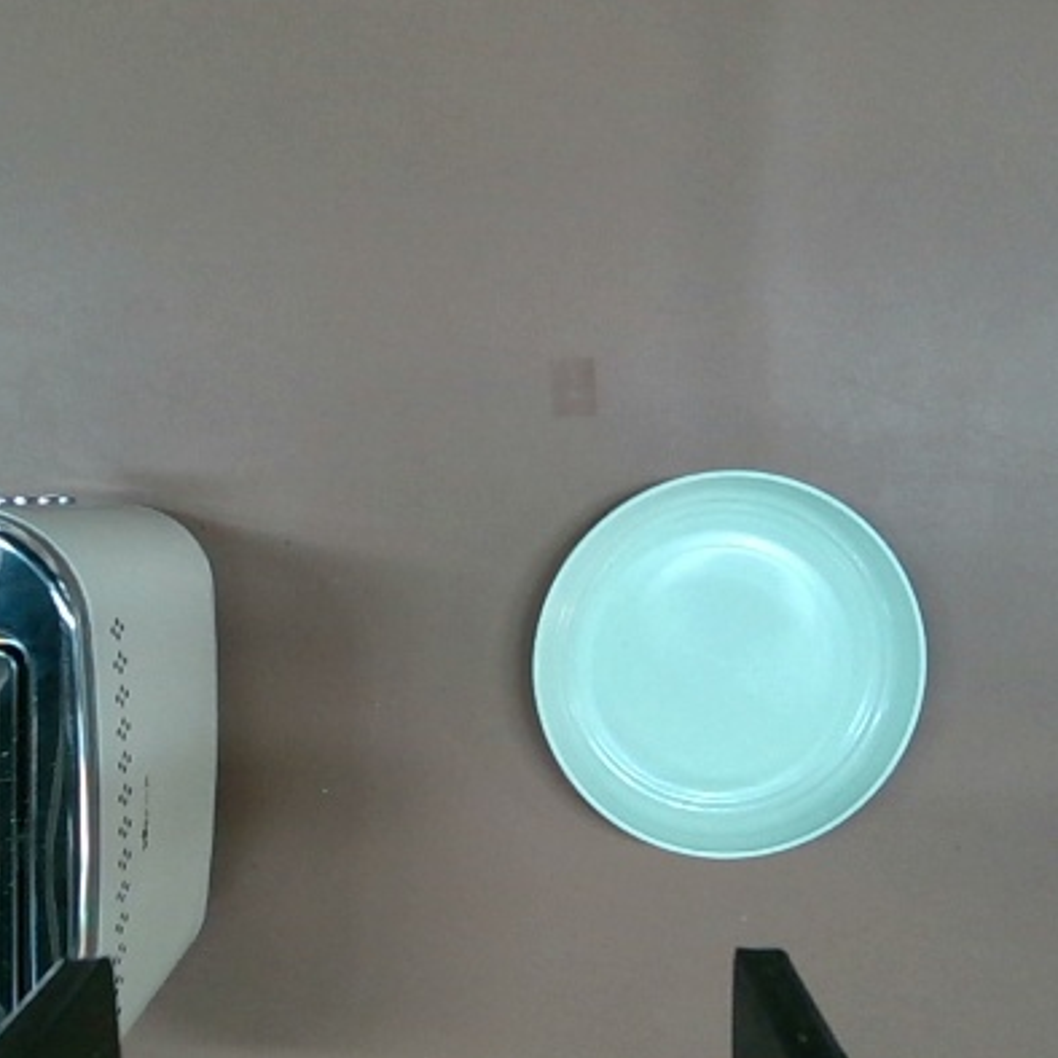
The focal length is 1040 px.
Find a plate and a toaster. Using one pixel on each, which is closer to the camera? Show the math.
Plate: at (731, 632), depth: about 54.2 cm
Toaster: at (25, 637), depth: about 36.7 cm
Depths: 36.7 < 54.2
Closer: toaster
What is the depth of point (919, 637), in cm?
52.7
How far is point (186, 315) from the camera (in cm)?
53.7
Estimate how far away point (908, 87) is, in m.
0.53
